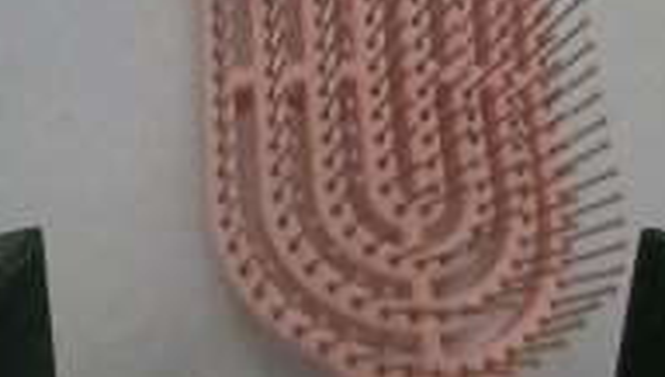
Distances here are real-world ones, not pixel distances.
From pixel x=150, y=313, how far is pixel x=36, y=333? Answer in a sentence.
Answer: That's roughly 51 millimeters.
What depth does the camera see pixel x=192, y=160 at? Answer in a sentence.
Answer: I'd estimate 150 millimeters.
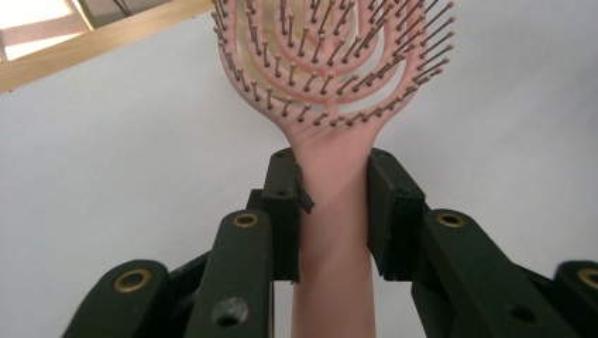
From pixel x=560, y=130, how far is pixel x=68, y=249? Answer in a sentence.
Answer: That's roughly 380 millimeters.
What depth does the camera see pixel x=535, y=245 at? Answer in a sentence.
Answer: I'd estimate 194 millimeters.
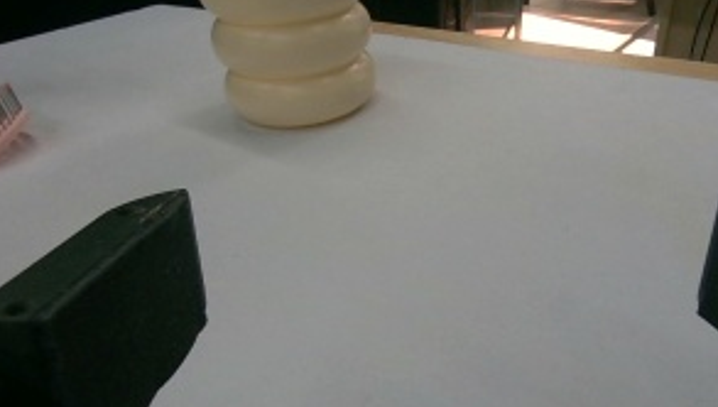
From pixel x=633, y=226, how far is pixel x=74, y=77? Answer in a sentence.
Answer: That's roughly 477 millimeters.
What depth does the camera see pixel x=709, y=366 at? Answer in a sentence.
Answer: I'd estimate 158 millimeters.
